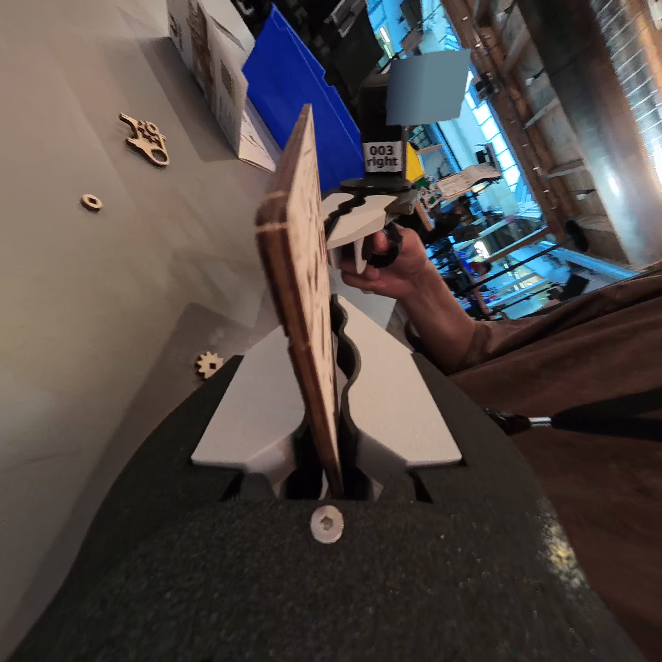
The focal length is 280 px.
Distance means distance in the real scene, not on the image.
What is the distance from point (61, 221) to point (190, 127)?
0.644 feet

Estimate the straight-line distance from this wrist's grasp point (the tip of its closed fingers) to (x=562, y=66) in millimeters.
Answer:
4695

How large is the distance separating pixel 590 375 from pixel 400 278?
220mm

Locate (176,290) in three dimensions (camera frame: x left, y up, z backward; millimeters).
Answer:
(101, 27, -182)

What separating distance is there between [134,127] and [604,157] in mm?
4651

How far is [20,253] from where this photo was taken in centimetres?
12.5

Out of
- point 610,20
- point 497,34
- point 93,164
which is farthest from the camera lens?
point 497,34

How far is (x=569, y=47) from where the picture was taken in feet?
9.311

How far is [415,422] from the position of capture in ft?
0.240

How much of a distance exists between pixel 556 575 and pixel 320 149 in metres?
0.510

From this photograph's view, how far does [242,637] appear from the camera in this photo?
1.50 inches

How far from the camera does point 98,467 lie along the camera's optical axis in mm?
115

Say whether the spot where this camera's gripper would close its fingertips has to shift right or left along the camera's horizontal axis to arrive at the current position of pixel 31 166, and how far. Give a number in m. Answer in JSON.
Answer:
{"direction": "left", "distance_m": 0.156}

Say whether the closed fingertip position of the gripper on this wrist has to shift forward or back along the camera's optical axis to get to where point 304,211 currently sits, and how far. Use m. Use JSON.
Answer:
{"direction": "back", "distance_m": 0.091}

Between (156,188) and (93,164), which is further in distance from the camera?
(156,188)

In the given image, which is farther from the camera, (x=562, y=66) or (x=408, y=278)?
(x=562, y=66)

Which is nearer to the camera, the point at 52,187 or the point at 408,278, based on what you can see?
the point at 52,187

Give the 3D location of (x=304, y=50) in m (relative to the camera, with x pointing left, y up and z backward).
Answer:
(0.046, 0.490, -0.486)

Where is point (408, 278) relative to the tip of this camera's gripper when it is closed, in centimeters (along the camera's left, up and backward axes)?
(-10.1, 5.4, -20.8)

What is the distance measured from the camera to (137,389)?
139 millimetres

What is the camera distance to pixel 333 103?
57.6 cm

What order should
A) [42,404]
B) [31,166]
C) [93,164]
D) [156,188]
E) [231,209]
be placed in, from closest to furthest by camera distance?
[42,404] → [31,166] → [93,164] → [156,188] → [231,209]

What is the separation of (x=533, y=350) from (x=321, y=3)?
3.376 metres

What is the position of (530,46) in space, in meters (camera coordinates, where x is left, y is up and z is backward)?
(-2.987, 4.275, -4.166)

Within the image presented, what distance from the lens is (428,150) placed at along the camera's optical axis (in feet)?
10.166

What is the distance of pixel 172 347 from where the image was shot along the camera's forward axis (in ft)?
0.534

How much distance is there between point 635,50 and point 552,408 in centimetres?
402.7
